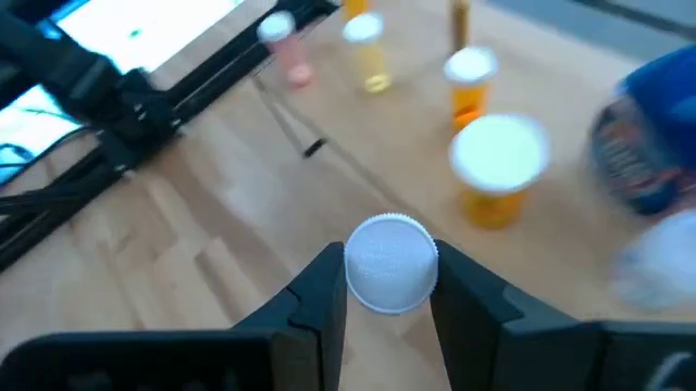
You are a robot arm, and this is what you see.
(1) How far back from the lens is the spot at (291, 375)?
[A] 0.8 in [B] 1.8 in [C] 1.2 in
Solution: B
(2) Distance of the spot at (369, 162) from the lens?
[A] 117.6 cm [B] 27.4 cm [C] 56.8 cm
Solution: B
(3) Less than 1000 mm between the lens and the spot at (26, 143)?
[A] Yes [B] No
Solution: A
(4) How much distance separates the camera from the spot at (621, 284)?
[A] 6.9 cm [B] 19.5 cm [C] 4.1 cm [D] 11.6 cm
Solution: B
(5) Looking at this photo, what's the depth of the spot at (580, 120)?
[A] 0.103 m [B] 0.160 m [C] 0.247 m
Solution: C
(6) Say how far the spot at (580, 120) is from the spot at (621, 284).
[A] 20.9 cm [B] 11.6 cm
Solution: B
